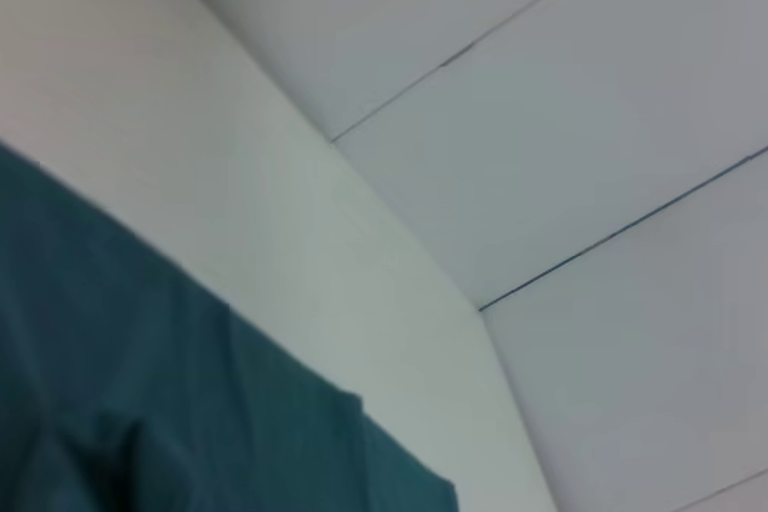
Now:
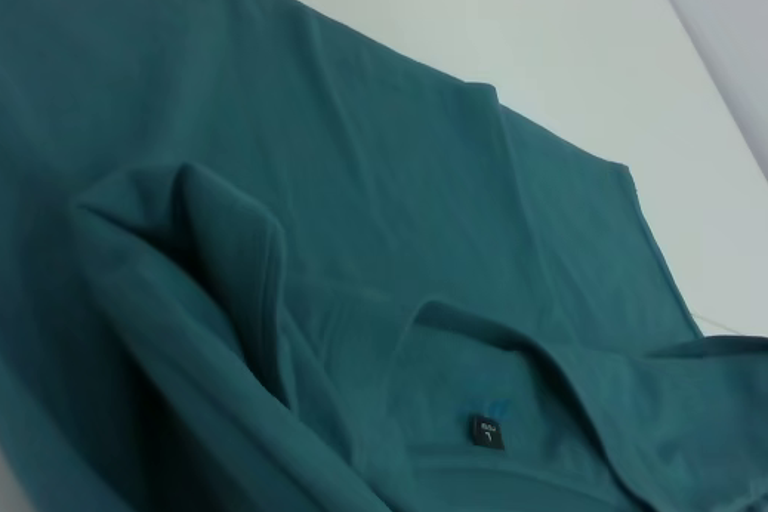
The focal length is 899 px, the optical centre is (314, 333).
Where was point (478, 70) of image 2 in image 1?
[349, 382]
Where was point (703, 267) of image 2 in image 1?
out of view
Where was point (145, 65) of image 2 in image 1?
[112, 331]
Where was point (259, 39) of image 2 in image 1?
[194, 326]
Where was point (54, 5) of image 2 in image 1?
[55, 274]
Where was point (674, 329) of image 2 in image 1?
out of view
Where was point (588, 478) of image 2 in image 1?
out of view
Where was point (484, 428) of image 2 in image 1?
out of view
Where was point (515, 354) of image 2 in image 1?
out of view
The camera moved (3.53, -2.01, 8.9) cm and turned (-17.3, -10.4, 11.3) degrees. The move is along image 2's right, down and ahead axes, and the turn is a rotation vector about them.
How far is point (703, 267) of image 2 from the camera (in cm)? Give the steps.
Match in image 1: out of view, so can't triangulate
Estimated depth ≈ 67.8 cm
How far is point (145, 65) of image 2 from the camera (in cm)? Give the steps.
Match in image 1: (112, 331)
Lens distortion: small
With the camera's turn undone = (112, 331) rotated by (17.3, 10.4, -11.3) degrees = (250, 81)
Shift in x = 250 − 145 = 105 px
Pixels from centre = 250 − 314 = -64 px
Depth = (focal length × move right − pixels from centre × move ahead) / shift = (899 × 3.53 − (-64) × 8.9) / 105 = (3173.47 − (-569.6)) / 105 = 3743.07 / 105 = 35.6 cm
